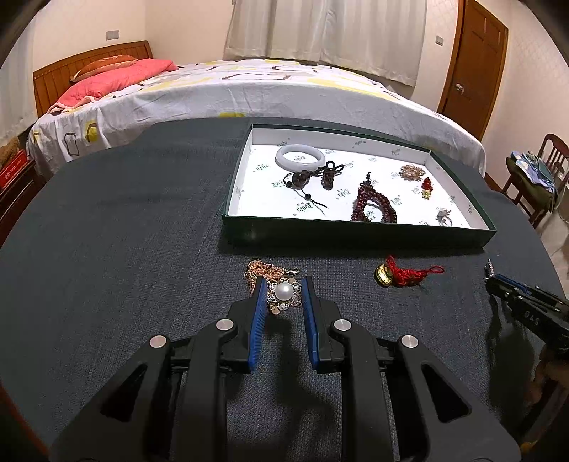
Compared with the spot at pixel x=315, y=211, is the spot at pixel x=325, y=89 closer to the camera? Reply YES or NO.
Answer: NO
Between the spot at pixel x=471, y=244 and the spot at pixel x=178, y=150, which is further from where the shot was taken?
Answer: the spot at pixel x=178, y=150
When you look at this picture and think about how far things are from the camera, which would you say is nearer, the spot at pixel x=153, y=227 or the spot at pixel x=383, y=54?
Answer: the spot at pixel x=153, y=227
